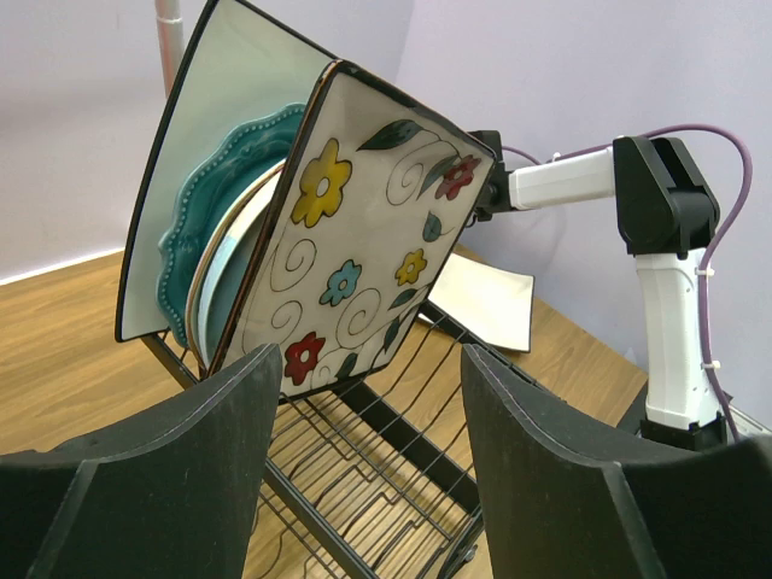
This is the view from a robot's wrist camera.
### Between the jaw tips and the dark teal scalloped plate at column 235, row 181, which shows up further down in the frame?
The jaw tips.

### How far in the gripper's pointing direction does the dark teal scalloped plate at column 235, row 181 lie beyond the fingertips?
16.0 cm.

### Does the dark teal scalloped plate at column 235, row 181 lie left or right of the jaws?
Left.

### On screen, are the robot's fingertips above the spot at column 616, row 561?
Yes.

